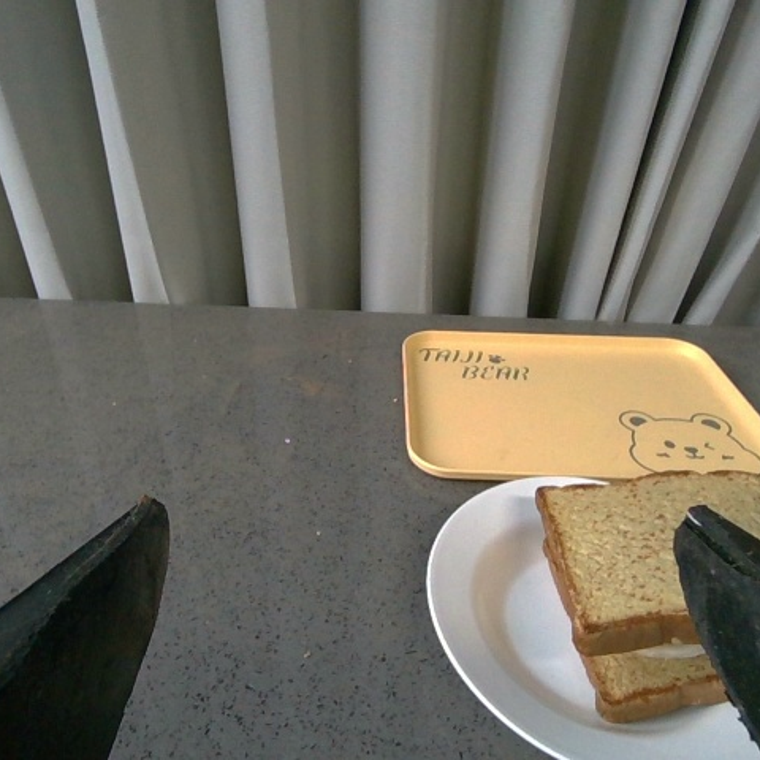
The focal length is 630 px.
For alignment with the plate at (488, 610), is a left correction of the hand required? no
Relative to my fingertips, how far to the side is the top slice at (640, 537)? Should be 14.5 centimeters to the right.
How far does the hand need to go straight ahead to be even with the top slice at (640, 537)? Still 18.0 centimeters.
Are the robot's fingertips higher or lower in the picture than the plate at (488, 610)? The robot's fingertips are higher in the picture.
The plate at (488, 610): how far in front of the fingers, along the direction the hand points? It's 17.7 centimeters.
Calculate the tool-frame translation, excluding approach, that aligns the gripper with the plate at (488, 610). It's 6.6 centimeters to the right and 22.7 centimeters down in the gripper's frame.
